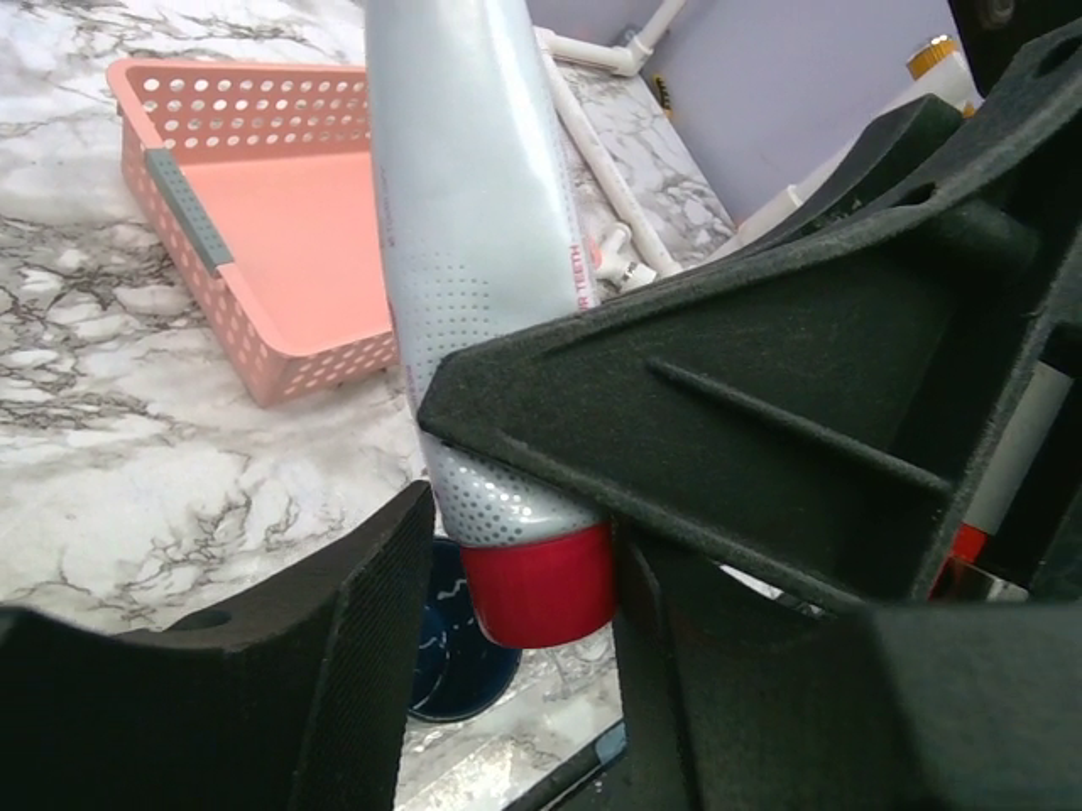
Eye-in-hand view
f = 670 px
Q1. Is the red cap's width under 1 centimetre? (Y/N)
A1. N

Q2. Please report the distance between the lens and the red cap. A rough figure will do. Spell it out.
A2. eleven centimetres

